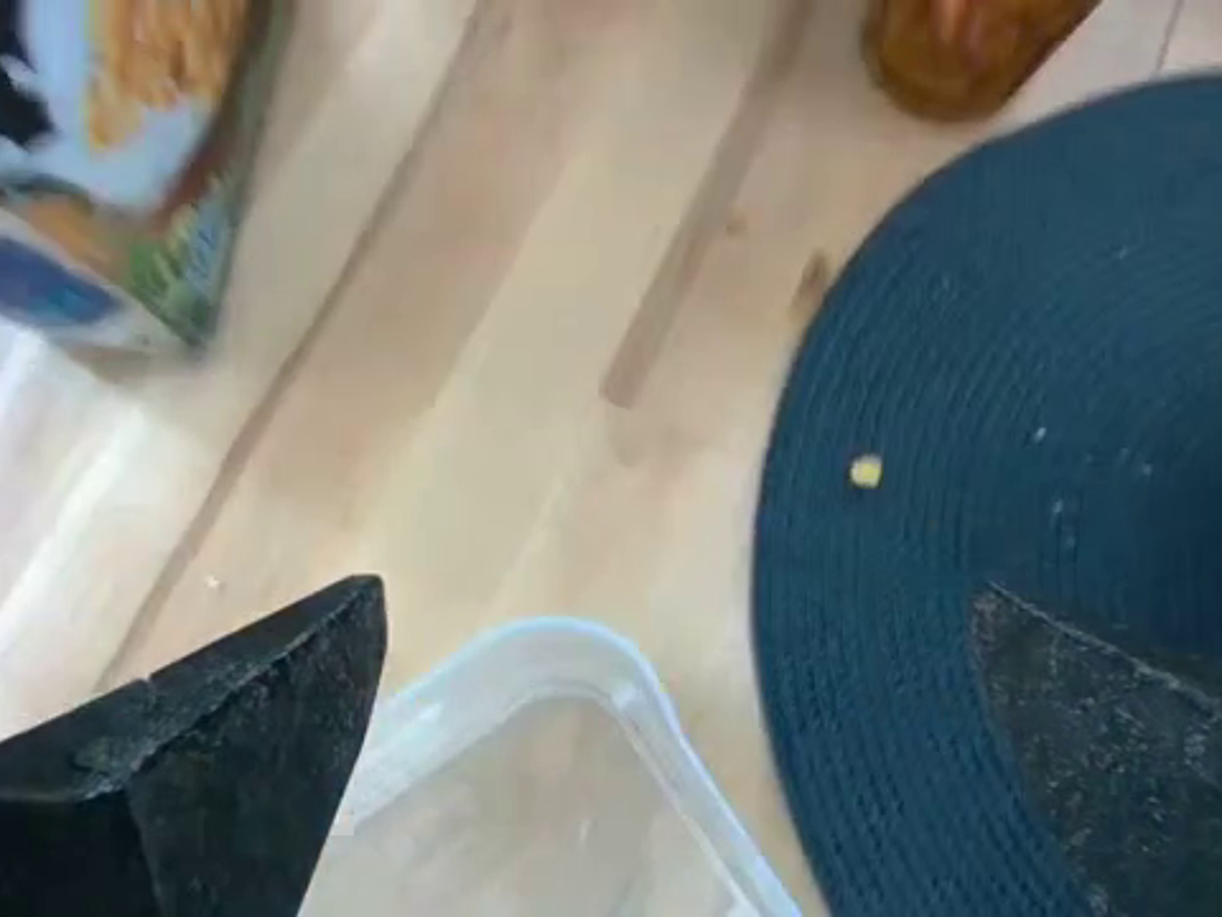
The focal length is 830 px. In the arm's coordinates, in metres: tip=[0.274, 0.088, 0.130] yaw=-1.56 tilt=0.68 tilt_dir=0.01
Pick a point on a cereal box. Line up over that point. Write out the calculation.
Cereal box: pixel (24, 131)
Going straight down, the gripper lands at: (640, 685)
Gap right in the image ≈ -0.138 m
Gap up in the image ≈ 0.109 m
Image right, in the arm's axes = (cos(yaw), sin(yaw)) = (cos(-1.56), sin(-1.56)) = (0.011, -1.000)
Image up, in the arm's axes = (-sin(yaw), cos(yaw)) = (1.000, 0.011)
Move = gap right × image right + gap up × image up = -0.138 × (0.011, -1.000) + 0.109 × (1.000, 0.011) = (0.107, 0.139) m
Target = tip + move = (0.274, 0.088) + (0.107, 0.139) = (0.381, 0.227) m
Distance to move = √(0.107² + 0.139²) = 0.175 m
Lined up already (within 0.02 m)? 0.175 ≥ 0.02, so no
